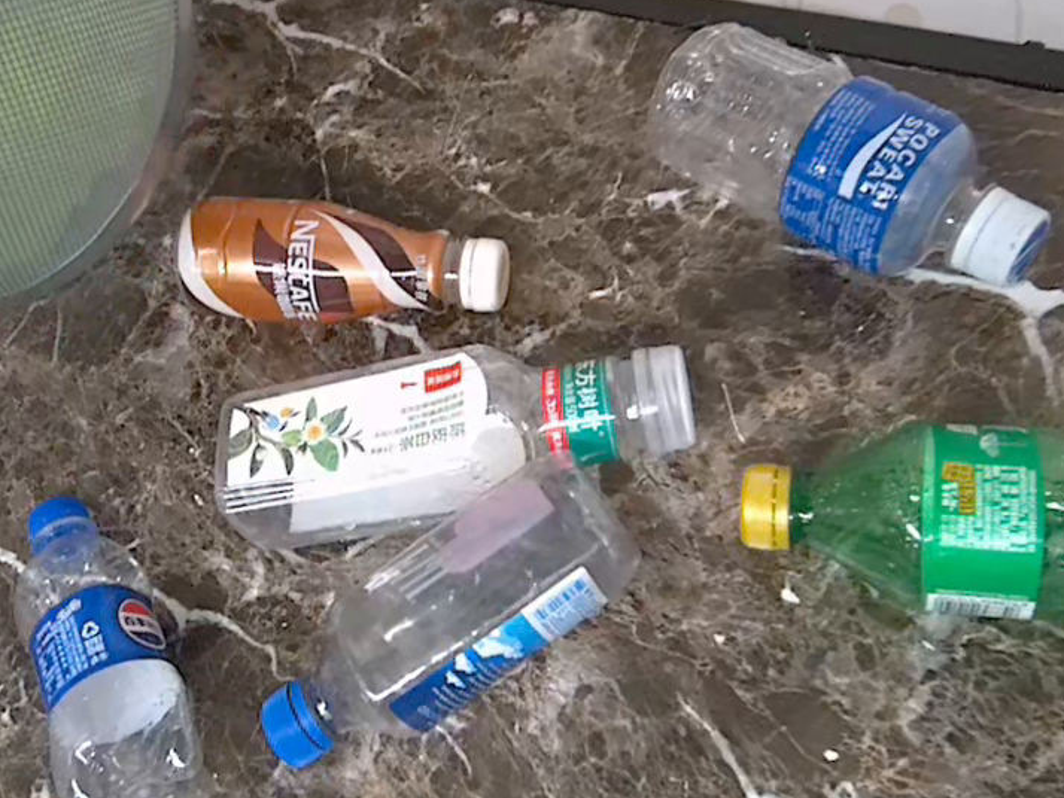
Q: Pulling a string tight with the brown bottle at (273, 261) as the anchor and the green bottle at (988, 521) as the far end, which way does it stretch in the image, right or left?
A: right
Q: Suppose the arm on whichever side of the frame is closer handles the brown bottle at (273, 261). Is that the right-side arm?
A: no
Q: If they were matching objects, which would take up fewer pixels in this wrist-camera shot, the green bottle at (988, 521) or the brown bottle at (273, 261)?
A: the brown bottle
